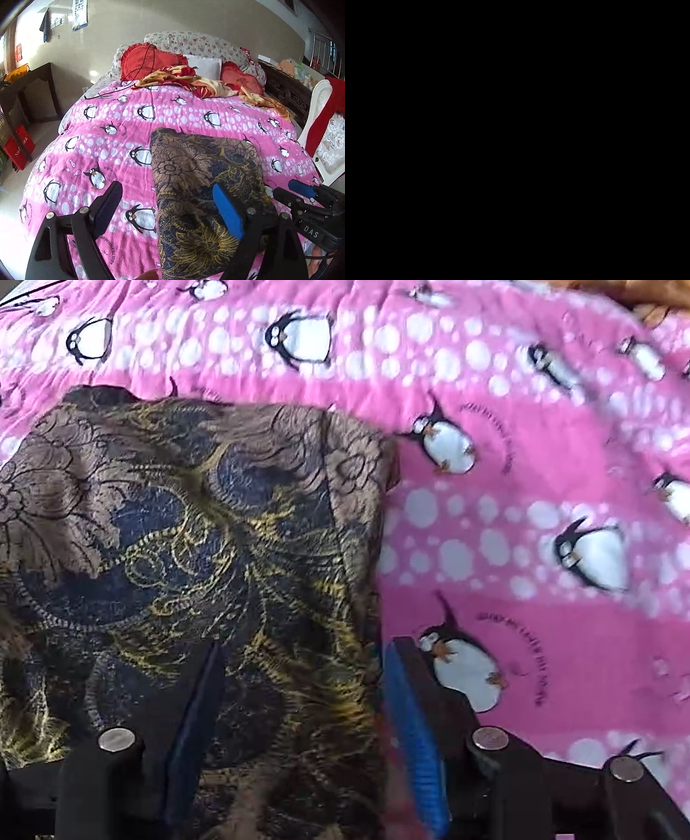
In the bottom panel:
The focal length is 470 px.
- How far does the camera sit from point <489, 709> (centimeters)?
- Approximately 20.1 centimetres.
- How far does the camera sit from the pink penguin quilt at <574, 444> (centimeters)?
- Approximately 27.2 centimetres.
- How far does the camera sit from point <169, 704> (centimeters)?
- Approximately 8.4 centimetres.
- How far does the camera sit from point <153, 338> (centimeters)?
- Approximately 32.1 centimetres.
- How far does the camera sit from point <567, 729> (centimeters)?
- Approximately 19.3 centimetres.
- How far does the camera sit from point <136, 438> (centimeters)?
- Approximately 23.1 centimetres.
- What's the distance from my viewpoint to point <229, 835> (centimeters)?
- Roughly 14.2 centimetres from the viewpoint.
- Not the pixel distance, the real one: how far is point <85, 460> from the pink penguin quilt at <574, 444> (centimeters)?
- Roughly 29.1 centimetres in a straight line.
